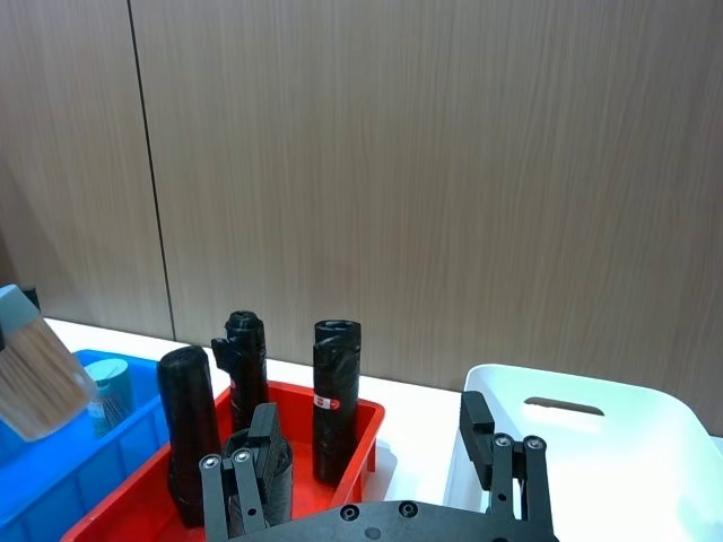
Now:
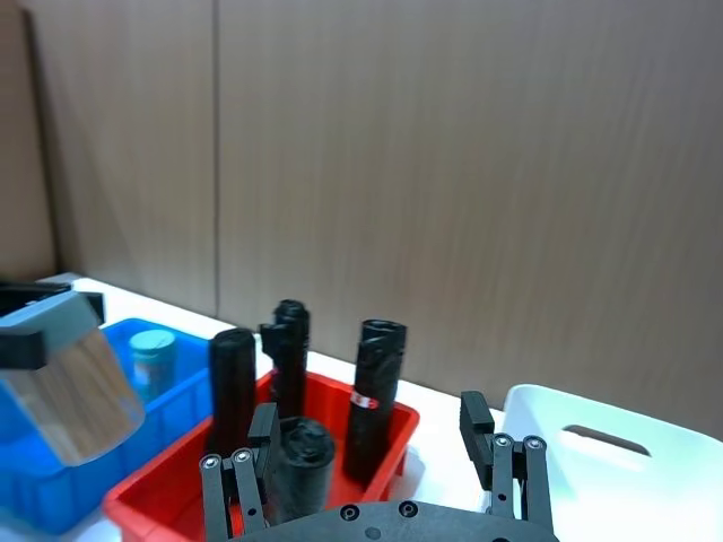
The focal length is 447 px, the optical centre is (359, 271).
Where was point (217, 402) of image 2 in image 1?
[173, 424]
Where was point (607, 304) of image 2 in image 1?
[551, 278]
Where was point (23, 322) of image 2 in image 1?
out of view
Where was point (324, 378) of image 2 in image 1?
[285, 385]
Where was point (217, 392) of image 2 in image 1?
[172, 413]
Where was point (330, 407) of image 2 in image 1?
[293, 412]
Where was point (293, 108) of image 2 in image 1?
[225, 120]
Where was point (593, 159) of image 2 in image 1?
[521, 141]
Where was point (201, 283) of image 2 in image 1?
[153, 307]
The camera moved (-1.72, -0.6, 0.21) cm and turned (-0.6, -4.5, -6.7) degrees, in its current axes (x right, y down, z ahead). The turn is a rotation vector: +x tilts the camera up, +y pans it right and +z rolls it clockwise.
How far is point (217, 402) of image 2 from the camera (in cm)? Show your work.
Match in image 1: (173, 424)
Lens distortion: small
Without the rotation = (173, 424) rotated by (0.6, 4.5, 6.7) degrees = (198, 394)
Shift in x = 198 − 217 = -19 px
Pixels from centre = 198 − 359 = -161 px
Depth = (focal length × move right − pixels from centre × move ahead) / shift = (447 × (-1.72) − (-161) × 0.21) / (-19) = (-768.84 − (-33.81)) / (-19) = -735.03 / (-19) = 38.7 cm
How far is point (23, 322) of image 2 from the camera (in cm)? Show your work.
Match in image 1: out of view, so can't triangulate
Depth ≈ 20.4 cm
